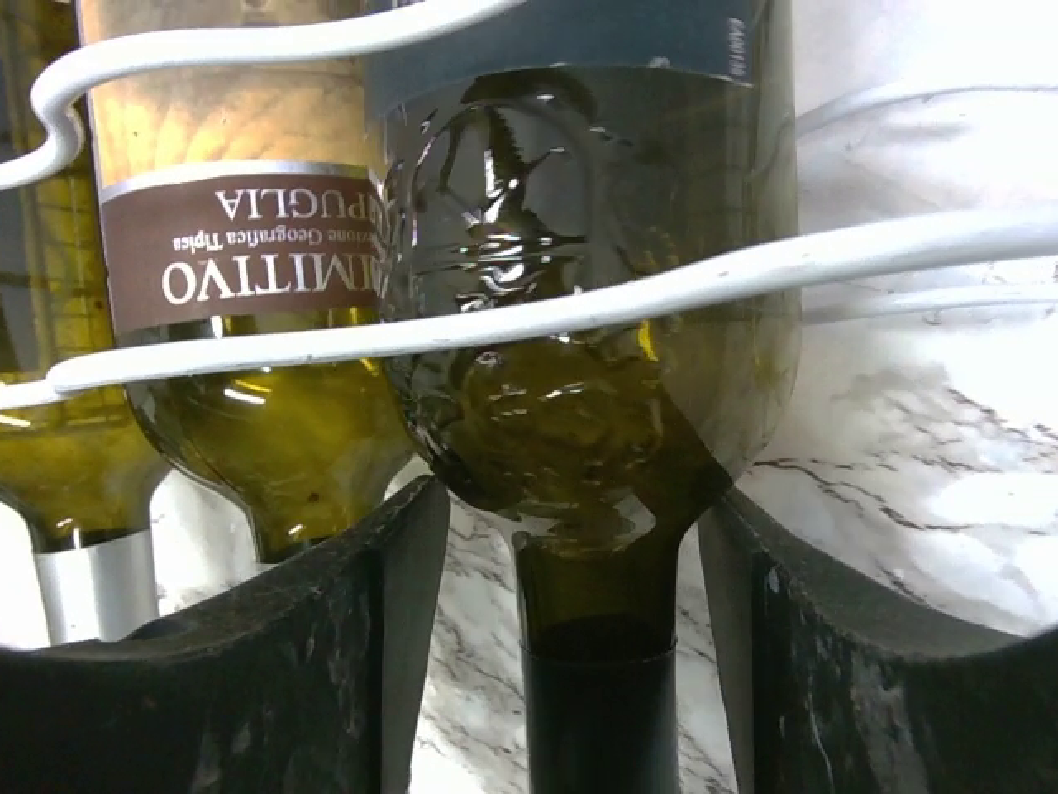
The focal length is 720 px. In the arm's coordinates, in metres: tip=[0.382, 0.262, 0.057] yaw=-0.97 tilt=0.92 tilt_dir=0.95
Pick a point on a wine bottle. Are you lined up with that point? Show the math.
Wine bottle: pixel (594, 153)
Going straight down, the gripper lands at: (645, 470)
Gap right in the picture ≈ 0.029 m (measured in the arm's xy plane; from this camera angle, the point appears left of the landing spot)
Gap up in the picture ≈ 0.051 m
Picture right, in the arm's axes = (cos(yaw), sin(yaw)) = (cos(-0.97), sin(-0.97)) = (0.565, -0.825)
Picture up, in the arm's axes = (-sin(yaw), cos(yaw)) = (0.825, 0.565)
Move = gap right × picture right + gap up × picture up = 0.029 × (0.565, -0.825) + 0.051 × (0.825, 0.565) = (0.058, 0.005) m
New position = tip + move = (0.382, 0.262) + (0.058, 0.005) = (0.440, 0.267) m
Distance to move = √(0.058² + 0.005²) = 0.058 m
Lined up (within 0.02 m)? 0.058 ≥ 0.02, so no
